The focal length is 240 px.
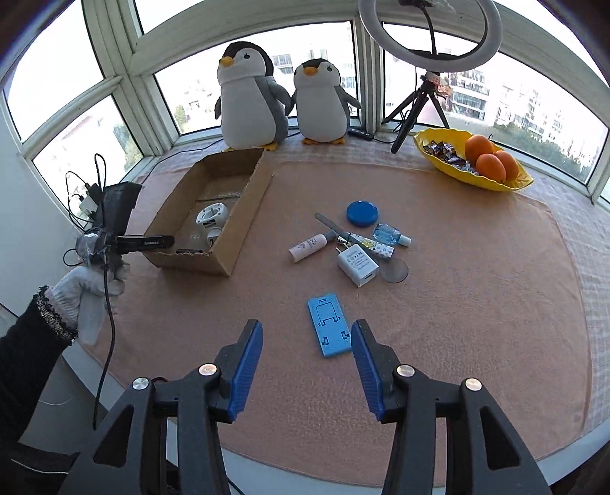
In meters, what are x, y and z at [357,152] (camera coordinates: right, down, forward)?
(0.116, -0.256, 0.485)

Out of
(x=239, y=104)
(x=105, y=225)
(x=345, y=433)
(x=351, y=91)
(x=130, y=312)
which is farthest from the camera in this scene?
(x=351, y=91)

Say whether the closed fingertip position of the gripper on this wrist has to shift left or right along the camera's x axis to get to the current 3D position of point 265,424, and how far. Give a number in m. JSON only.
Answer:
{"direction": "left", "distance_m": 0.047}

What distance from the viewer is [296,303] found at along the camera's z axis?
304 mm

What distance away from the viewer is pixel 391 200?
1.259ft

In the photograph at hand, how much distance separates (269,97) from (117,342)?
0.60m

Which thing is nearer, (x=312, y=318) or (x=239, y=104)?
(x=312, y=318)

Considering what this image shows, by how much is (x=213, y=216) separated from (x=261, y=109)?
1.069 feet

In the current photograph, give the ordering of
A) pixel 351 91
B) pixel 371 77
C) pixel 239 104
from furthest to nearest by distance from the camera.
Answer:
pixel 351 91, pixel 239 104, pixel 371 77

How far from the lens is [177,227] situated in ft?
1.35

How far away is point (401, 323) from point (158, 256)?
1.186 feet

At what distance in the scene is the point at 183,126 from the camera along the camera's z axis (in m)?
0.67

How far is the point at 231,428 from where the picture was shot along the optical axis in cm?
22.1

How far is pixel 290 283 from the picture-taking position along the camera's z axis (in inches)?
12.63

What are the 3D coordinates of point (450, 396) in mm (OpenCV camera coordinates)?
(49, 45, 60)

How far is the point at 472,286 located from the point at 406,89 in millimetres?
505

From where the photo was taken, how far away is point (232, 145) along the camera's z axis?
541 millimetres

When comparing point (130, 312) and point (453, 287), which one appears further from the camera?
point (130, 312)

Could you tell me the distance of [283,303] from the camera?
306mm

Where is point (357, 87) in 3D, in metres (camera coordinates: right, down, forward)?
(0.132, -0.456, 0.465)

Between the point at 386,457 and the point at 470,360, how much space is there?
15.3cm

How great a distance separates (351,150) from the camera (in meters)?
0.49

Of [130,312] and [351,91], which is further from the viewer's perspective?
[351,91]

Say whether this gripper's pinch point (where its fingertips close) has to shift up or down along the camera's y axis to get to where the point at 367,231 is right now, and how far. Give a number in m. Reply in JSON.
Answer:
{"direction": "up", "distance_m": 0.089}

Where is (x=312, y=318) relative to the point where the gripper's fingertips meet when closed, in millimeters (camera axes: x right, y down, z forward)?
(7, 29, 156)

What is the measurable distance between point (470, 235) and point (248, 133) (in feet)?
1.74

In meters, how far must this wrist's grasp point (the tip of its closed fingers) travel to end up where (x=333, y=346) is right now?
0.14
